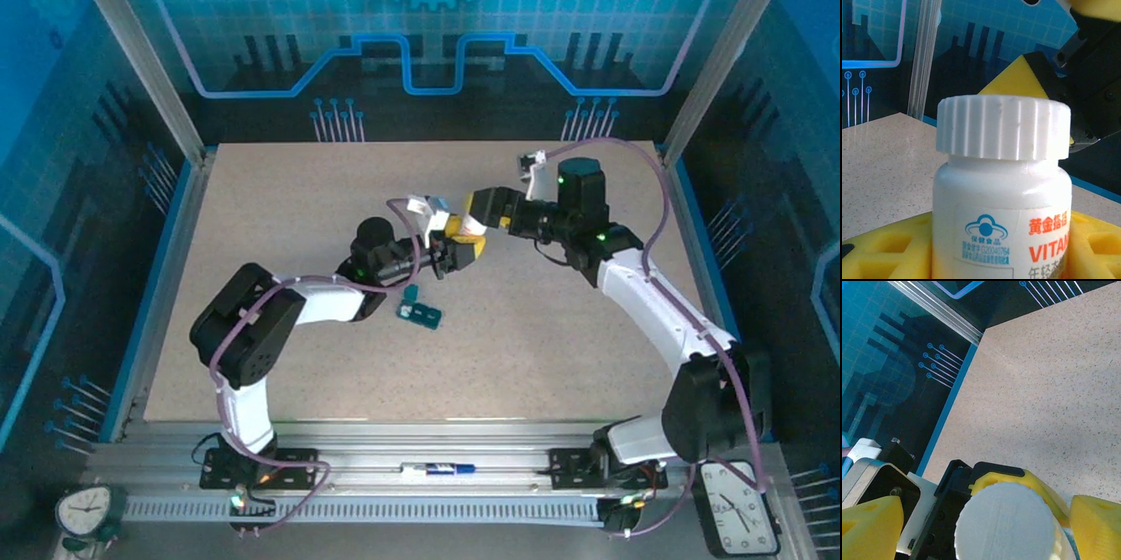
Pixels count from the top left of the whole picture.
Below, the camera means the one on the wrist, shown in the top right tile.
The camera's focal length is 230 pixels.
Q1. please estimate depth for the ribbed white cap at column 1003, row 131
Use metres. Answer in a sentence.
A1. In camera coordinates, the ribbed white cap at column 1003, row 131 has a depth of 0.052 m.

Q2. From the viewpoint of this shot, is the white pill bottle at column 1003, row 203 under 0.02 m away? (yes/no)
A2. no

